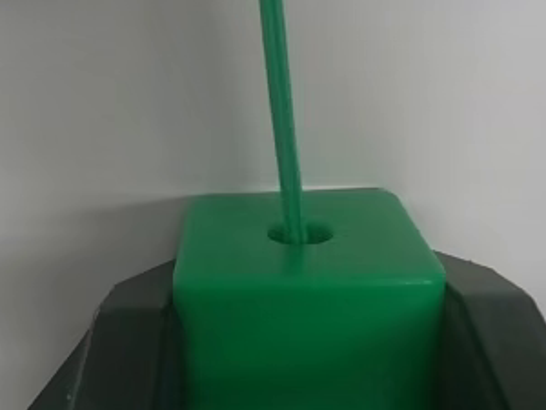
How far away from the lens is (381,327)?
7.6cm

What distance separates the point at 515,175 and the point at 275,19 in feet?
0.129

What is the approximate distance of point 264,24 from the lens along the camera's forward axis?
0.076 metres

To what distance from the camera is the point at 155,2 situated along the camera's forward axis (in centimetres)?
8.2

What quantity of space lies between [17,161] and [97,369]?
3.4cm

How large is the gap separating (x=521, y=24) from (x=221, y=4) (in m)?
0.036

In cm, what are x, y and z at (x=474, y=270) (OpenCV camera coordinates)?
(2.3, 0.7, 8.2)

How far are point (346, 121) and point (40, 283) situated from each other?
0.046 meters

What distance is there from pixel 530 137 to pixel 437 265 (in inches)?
1.02

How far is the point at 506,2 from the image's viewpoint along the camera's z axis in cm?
8.6

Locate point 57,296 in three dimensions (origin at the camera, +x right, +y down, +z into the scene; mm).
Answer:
(-29, 12, 96)

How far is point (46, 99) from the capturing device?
0.085 meters

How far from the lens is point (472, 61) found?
88 mm

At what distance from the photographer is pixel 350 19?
3.31 inches

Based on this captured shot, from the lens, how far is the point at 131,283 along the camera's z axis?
0.081 m

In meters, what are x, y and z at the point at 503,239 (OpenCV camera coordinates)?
(0.031, 0.005, 0.097)

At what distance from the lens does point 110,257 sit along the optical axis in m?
0.094
